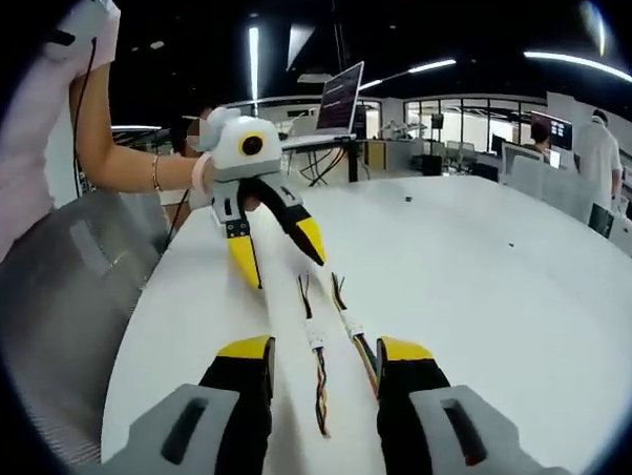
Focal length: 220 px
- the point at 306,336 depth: 181 mm
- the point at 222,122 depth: 206 mm
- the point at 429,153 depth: 4417 mm
